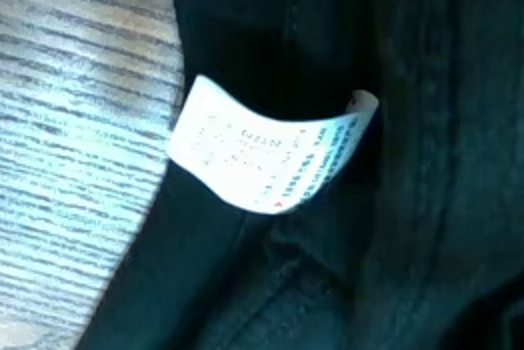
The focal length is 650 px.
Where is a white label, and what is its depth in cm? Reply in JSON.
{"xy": [265, 159], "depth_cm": 10.9}
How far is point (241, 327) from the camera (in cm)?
13.9
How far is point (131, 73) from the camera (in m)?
0.113
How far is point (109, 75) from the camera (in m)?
0.114
